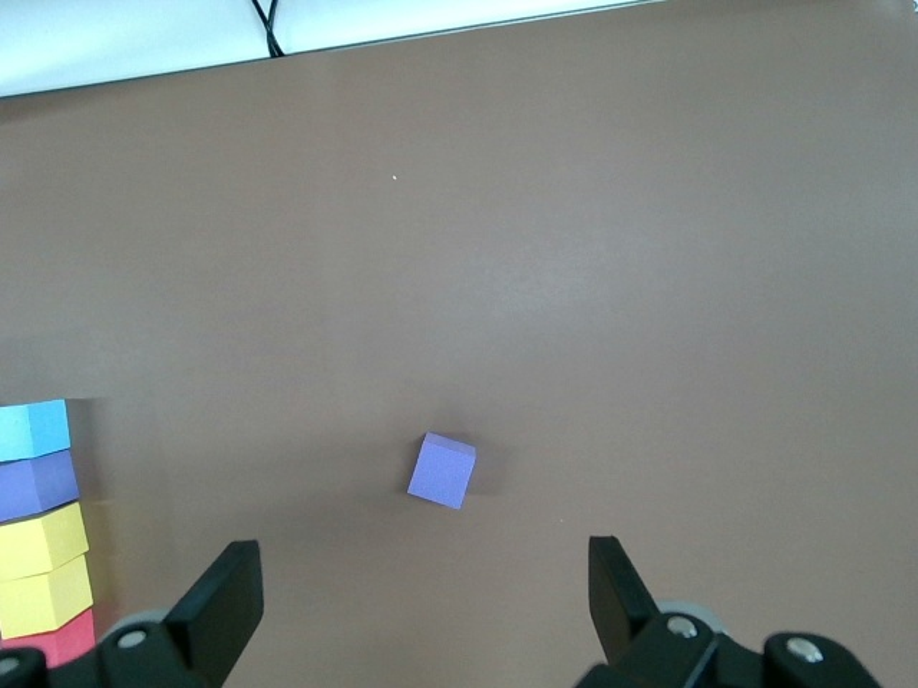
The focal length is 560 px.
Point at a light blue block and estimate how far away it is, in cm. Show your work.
Location: (33, 429)
Endpoints: (29, 405), (36, 456)
Apparent size = sqrt((36 - 29)^2 + (456 - 405)^2) = 51 px
Actual size ≈ 5.8 cm
Distance = focal length * actual size / apparent size = 560 * 5.8 / 51 = 63.7 cm
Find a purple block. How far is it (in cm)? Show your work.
Location: (445, 466)
Endpoints: (417, 463), (468, 478)
Apparent size = sqrt((468 - 417)^2 + (478 - 463)^2) = 53 px
Actual size ≈ 5.7 cm
Distance = focal length * actual size / apparent size = 560 * 5.7 / 53 = 60.2 cm
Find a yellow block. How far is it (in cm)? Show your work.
Location: (39, 543)
Endpoints: (31, 517), (48, 571)
Apparent size = sqrt((48 - 31)^2 + (571 - 517)^2) = 57 px
Actual size ≈ 6.2 cm
Distance = focal length * actual size / apparent size = 560 * 6.2 / 57 = 60.9 cm
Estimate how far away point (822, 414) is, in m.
0.65
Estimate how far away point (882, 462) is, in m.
0.65
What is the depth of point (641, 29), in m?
0.65
